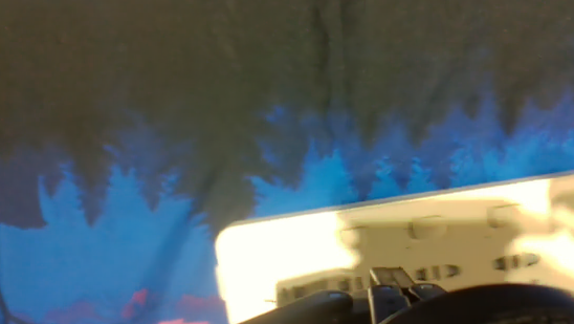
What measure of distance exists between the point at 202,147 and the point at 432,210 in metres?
0.14

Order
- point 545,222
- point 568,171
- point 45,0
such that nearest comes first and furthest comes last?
1. point 545,222
2. point 568,171
3. point 45,0

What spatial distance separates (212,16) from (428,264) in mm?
191

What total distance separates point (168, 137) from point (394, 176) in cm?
14.0

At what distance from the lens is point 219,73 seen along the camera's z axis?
0.29 metres

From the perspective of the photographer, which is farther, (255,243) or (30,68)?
(30,68)

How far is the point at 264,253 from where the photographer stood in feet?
0.86

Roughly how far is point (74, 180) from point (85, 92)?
0.05 metres

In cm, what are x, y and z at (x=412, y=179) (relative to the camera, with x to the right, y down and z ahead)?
(7.5, 1.1, 28.1)

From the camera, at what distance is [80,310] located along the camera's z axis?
0.989ft

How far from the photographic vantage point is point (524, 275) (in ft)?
0.82

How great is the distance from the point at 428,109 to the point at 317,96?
66 millimetres

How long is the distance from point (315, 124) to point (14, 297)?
0.22 m

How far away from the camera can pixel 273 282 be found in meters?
0.26

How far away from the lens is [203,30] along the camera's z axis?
29.0 centimetres

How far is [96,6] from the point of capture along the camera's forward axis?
0.29m

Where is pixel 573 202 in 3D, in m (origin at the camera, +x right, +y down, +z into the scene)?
(0.153, 0.022, 0.246)

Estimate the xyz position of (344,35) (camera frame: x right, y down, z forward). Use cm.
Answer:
(3.4, -7.5, 28.1)

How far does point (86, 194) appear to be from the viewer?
29.9cm

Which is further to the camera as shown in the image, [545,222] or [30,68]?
[30,68]

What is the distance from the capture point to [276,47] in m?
0.29

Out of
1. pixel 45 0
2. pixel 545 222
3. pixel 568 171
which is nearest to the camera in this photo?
pixel 545 222

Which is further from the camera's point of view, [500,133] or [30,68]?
[30,68]
